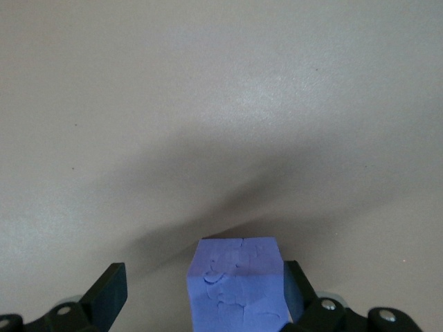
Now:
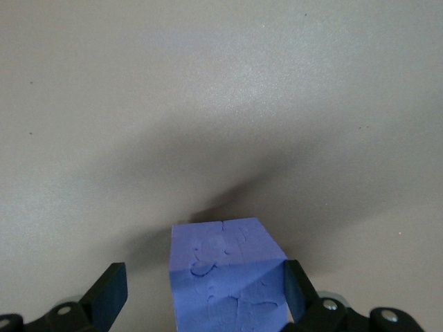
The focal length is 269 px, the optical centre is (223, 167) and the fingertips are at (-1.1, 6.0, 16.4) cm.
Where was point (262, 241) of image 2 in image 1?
[271, 258]
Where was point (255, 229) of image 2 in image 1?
[269, 247]
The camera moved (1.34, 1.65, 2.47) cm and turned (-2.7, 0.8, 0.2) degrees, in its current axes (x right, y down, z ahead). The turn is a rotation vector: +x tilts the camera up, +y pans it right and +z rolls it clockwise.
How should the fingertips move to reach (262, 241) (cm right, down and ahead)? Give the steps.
In image 1: (271, 258)
Lens distortion: small
Without the rotation = (271, 258) rotated by (2.7, -0.8, -0.2) degrees = (267, 244)
Disparity in x = 267 - 262 = 5 px, too small to triangulate
Estimated depth: about 16.0 cm
Right of the camera = (x - centre x) * depth / focal length = (262 - 223) * 16.0 / 269 = 2.3 cm
Down from the camera = (y - centre y) * depth / focal length = (241 - 167) * 16.0 / 269 = 4.4 cm
From the fingertips = (right, down, depth) - fingertips = (2.3, 4.4, 16.0) - (-1.1, 6.0, 16.4) = (3.4, -1.6, -0.4) cm
Between the fingers? maybe
